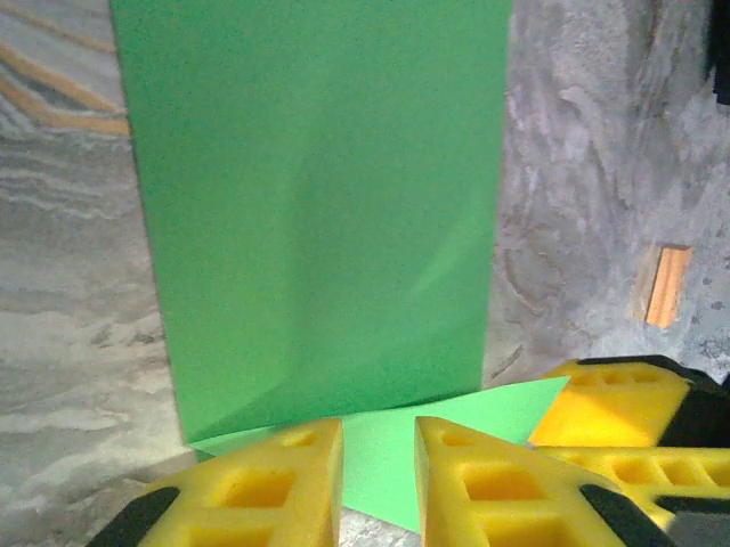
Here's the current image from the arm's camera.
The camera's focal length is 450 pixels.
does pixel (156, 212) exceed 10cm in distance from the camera Nope
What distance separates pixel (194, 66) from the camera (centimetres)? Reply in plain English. 7cm or so.
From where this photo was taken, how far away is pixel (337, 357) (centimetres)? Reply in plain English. Estimated at 11cm.
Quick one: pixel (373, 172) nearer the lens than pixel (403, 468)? Yep
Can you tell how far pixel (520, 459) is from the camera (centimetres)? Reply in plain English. I'd say 7cm.
